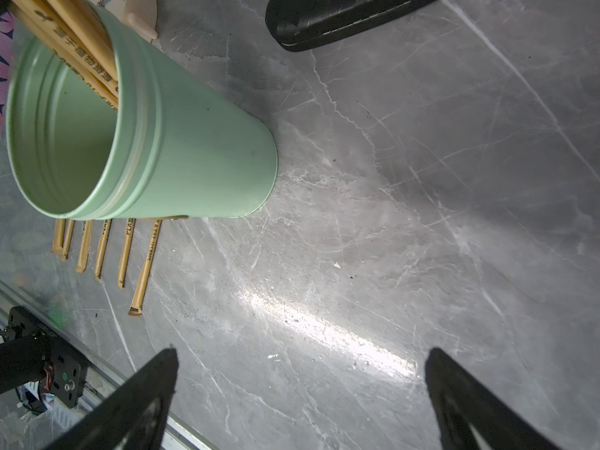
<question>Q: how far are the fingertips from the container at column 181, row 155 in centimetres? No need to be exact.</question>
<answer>12</answer>
